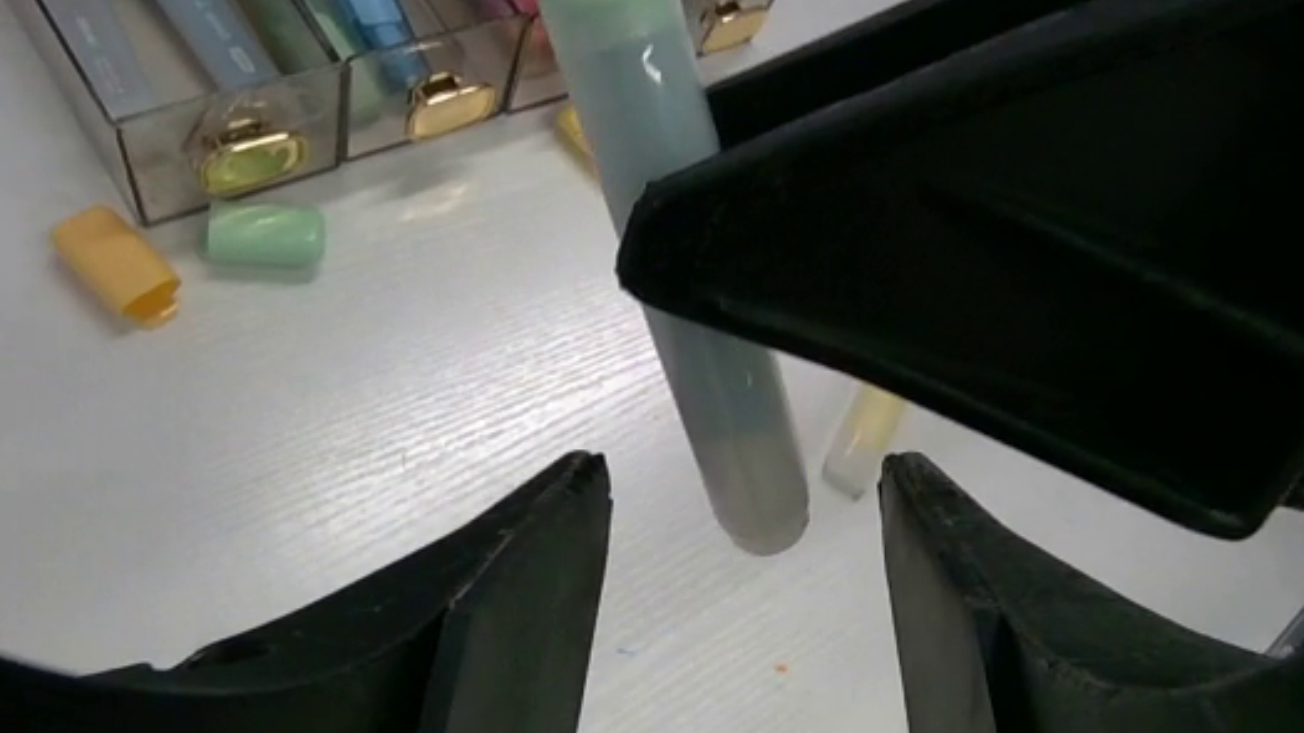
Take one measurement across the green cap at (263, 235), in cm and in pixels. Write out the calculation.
Physical span: about 2.3 cm
Endpoints: (263, 204), (263, 267)
Span in the image = 267 - 204 = 63 px
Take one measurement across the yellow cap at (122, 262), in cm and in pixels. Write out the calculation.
Physical span: about 2.5 cm
Endpoints: (93, 292), (146, 239)
Span in the image = sqrt((146 - 93)^2 + (292 - 239)^2) = 75 px
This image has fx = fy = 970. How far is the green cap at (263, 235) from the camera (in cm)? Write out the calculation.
Distance = focal length * physical span / span in the image = 970 * 2.3 / 63 = 35.4 cm
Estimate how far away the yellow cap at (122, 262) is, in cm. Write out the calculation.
Distance = focal length * physical span / span in the image = 970 * 2.5 / 75 = 32.3 cm
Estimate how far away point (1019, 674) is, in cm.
6.8
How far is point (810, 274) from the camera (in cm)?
10.7
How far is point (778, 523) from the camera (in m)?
0.135
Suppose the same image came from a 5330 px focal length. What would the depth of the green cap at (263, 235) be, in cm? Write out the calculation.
Distance = focal length * physical span / span in the image = 5330 * 2.3 / 63 = 194.6 cm
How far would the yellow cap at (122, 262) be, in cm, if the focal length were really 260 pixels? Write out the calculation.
Distance = focal length * physical span / span in the image = 260 * 2.5 / 75 = 8.7 cm
